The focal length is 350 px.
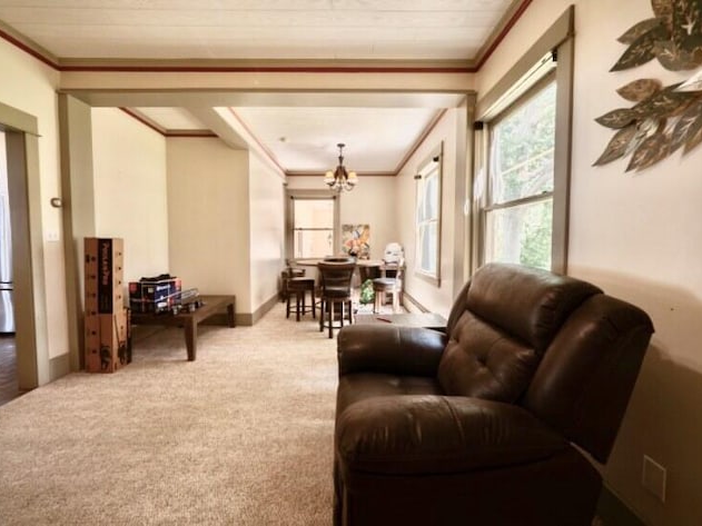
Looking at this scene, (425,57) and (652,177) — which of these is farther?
(425,57)

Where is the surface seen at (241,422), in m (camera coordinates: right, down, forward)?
(-0.70, 1.02, 2.24)

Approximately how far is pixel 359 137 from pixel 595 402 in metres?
4.44

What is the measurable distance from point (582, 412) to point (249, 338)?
367 centimetres

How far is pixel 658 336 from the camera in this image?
122 centimetres

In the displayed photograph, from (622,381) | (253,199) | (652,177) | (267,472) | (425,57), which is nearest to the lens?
(622,381)

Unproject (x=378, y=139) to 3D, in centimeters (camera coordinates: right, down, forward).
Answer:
(39, -176, 497)

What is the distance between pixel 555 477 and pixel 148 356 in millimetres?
3670

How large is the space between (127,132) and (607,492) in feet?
16.0

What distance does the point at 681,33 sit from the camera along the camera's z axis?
108 centimetres

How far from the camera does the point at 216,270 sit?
4.71 metres

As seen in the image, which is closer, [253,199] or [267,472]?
[267,472]

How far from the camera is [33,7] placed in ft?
7.12

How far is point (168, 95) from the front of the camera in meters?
2.86

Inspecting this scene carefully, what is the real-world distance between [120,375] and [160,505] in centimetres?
188

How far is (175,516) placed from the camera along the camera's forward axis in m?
1.48

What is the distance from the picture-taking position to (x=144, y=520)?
1457 mm

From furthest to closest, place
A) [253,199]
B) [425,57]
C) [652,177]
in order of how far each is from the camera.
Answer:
[253,199] > [425,57] > [652,177]

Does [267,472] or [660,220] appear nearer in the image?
[660,220]

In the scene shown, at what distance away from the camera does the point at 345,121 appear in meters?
4.18

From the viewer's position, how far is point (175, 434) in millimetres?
2102

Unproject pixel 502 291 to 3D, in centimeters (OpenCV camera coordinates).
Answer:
(63, 12, 147)

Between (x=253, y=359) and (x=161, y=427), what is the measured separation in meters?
1.26
